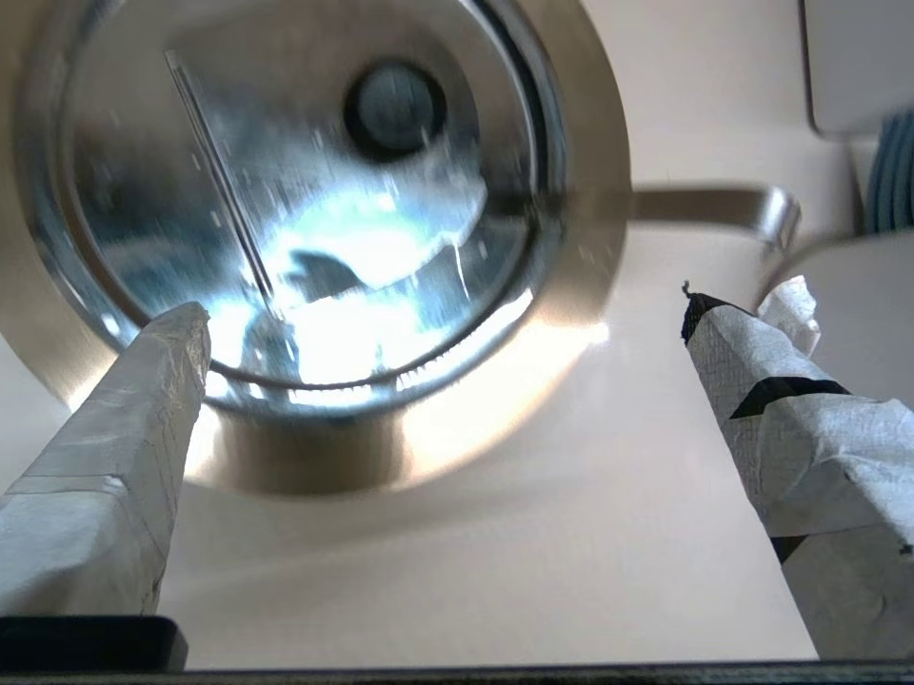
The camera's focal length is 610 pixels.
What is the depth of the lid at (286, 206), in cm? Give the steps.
True span ≈ 21.1 cm
Edge pixels: (36, 206), (490, 206)
Span in the image = 490 − 36 = 454 px
Depth = focal length × true span / span in the image = 610 × 21.1 / 454 = 28.4 cm
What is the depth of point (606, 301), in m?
0.315
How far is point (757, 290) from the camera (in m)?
0.329
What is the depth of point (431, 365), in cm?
30.0
